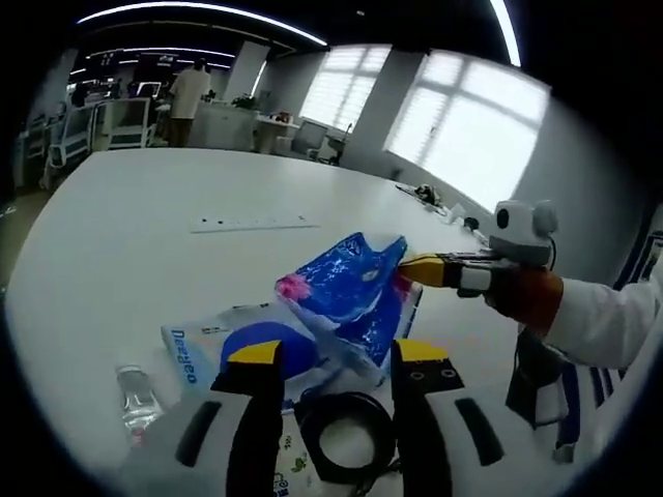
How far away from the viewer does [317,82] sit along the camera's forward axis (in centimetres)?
353.1

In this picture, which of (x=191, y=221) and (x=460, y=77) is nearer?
(x=191, y=221)

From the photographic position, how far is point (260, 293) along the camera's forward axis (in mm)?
285

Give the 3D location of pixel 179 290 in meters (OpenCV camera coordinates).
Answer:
(-0.207, 0.058, 0.226)

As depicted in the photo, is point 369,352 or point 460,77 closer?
point 369,352

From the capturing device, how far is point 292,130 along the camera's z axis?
3116 millimetres

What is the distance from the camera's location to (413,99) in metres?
2.286

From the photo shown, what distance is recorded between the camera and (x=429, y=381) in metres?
0.066

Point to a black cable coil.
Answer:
(345, 443)

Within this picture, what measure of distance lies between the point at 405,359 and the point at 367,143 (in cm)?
320.0

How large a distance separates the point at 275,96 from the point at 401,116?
3.965m

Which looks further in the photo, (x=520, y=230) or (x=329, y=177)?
(x=329, y=177)

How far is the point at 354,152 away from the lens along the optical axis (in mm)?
3039

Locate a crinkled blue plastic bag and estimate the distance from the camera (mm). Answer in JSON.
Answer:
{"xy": [348, 288], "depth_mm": 175}

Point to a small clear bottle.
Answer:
[135, 391]

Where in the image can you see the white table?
(114, 249)

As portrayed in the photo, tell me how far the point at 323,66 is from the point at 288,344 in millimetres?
4956

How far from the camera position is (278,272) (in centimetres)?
33.5

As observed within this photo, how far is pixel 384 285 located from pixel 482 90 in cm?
284.4

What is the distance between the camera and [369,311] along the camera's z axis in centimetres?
15.9

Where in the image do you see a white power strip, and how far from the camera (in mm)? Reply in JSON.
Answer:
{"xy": [250, 225], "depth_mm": 411}

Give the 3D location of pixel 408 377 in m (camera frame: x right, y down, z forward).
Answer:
(0.028, 0.051, 0.071)
